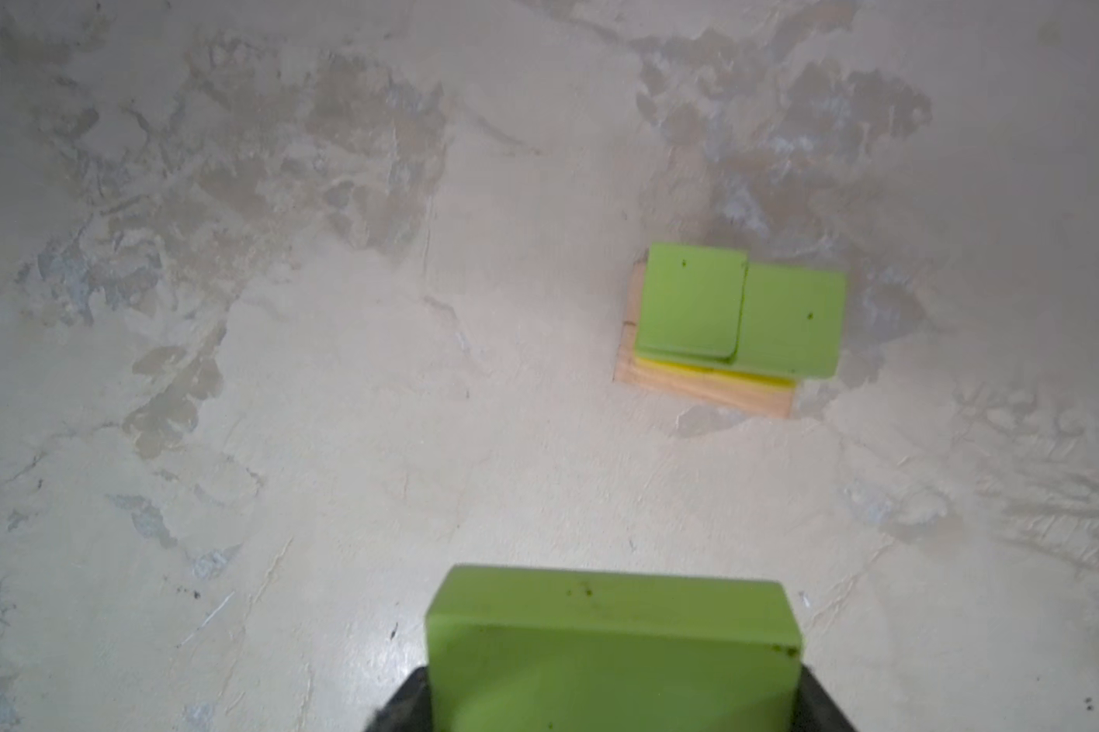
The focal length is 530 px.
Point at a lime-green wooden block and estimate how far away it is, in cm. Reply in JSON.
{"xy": [627, 675], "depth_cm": 8.5}
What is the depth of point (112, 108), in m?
0.263
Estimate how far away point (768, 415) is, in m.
0.221
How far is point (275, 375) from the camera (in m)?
0.254
